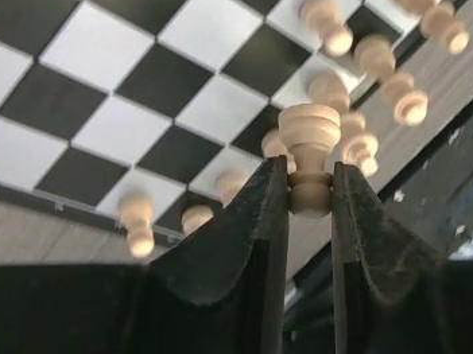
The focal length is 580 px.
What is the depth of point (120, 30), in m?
0.23
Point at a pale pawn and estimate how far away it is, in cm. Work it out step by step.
Position in the image: (306, 121)
Edge pixels: (309, 104), (309, 217)
Apparent size = 217 - 104 = 113 px
Real size ≈ 2.9 cm
Depth = focal length * real size / apparent size = 580 * 2.9 / 113 = 14.9 cm
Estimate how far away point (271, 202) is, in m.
0.11
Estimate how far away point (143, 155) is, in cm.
26.8
